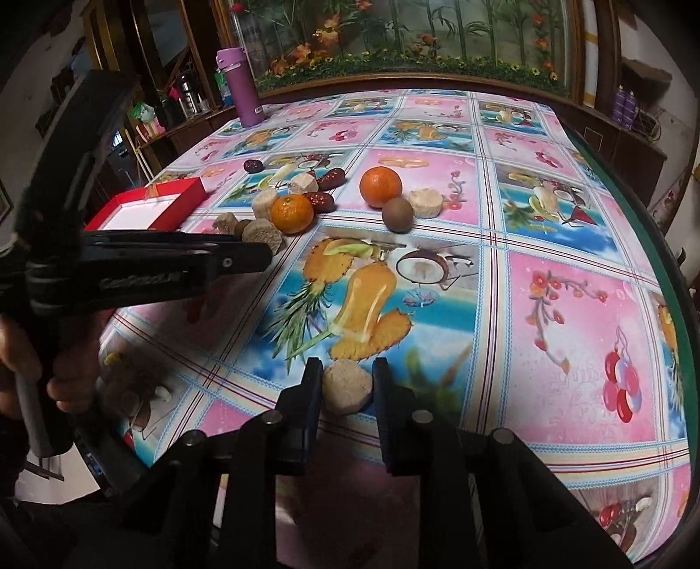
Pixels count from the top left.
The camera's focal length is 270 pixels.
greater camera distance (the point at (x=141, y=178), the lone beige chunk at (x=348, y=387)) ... The point at (x=141, y=178).
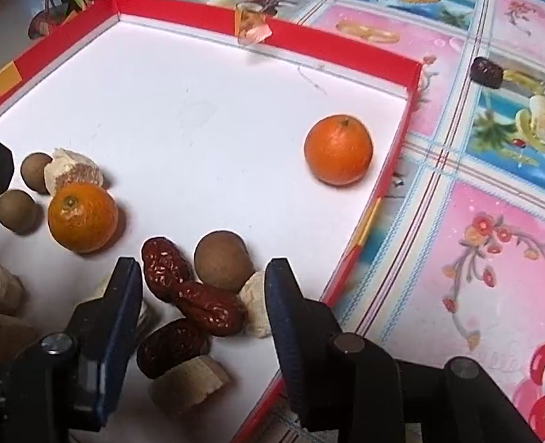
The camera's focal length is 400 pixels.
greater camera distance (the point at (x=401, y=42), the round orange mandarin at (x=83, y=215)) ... The point at (x=401, y=42).
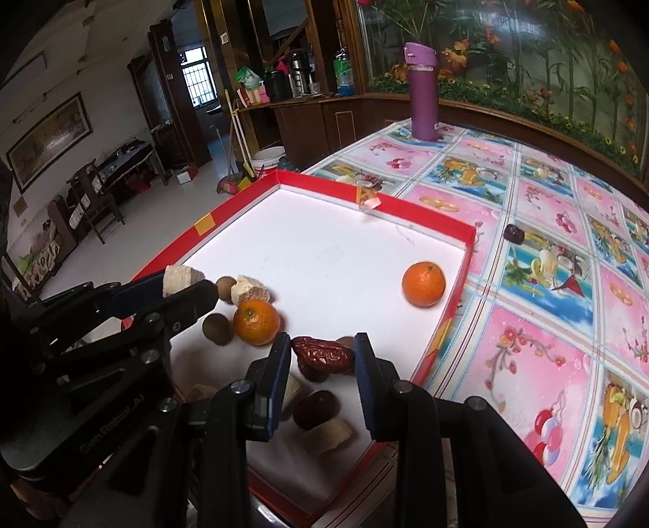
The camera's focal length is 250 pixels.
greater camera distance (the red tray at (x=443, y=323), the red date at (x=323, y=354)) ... The red tray.
